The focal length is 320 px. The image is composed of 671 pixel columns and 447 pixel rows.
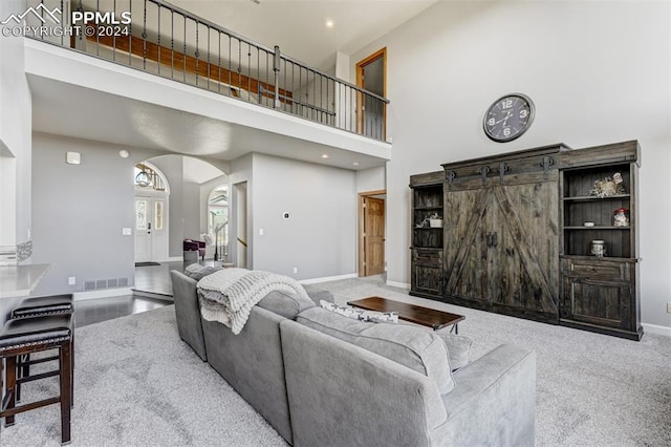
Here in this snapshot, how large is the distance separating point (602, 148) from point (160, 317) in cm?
559

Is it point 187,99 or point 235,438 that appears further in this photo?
point 187,99

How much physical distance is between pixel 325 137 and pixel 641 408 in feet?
15.2

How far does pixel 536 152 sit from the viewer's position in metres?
4.03

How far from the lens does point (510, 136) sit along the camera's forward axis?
15.3ft

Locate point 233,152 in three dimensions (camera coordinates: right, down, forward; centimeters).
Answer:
(-189, -131, 585)

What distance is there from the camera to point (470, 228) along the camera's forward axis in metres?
4.66

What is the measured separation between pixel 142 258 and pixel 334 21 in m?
8.47

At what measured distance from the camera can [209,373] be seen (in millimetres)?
2502

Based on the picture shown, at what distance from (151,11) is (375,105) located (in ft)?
15.7

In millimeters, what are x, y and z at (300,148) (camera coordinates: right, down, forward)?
(-607, -1295, 5473)

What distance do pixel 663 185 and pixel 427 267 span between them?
2964 mm

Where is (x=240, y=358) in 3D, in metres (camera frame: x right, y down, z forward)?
(-0.60, 0.86, 2.02)

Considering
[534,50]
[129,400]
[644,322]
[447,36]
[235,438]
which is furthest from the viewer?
[447,36]

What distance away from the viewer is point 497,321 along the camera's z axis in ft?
13.1

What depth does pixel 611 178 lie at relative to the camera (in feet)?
12.4

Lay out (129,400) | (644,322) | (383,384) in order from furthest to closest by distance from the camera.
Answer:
(644,322)
(129,400)
(383,384)

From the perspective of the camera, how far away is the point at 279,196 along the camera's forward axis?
6.11 meters

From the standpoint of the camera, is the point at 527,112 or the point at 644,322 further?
the point at 527,112

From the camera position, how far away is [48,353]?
2.89 m

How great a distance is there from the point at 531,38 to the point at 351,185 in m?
4.11

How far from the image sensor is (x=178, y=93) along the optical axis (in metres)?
3.69
